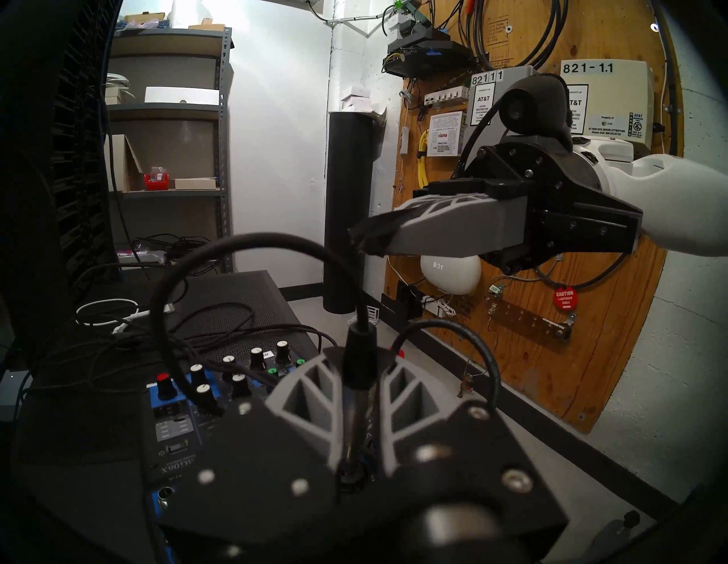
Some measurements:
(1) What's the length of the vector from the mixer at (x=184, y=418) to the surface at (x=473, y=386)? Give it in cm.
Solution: 124.4 cm.
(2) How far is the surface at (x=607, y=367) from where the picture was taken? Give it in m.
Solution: 0.734 m.
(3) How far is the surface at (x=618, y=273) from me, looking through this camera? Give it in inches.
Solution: 27.0 in.
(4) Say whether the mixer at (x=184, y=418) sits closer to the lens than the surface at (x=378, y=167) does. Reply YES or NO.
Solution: YES.
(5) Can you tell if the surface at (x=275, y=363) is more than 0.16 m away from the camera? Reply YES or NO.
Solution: YES.
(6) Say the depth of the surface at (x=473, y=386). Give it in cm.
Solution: 118.9 cm.
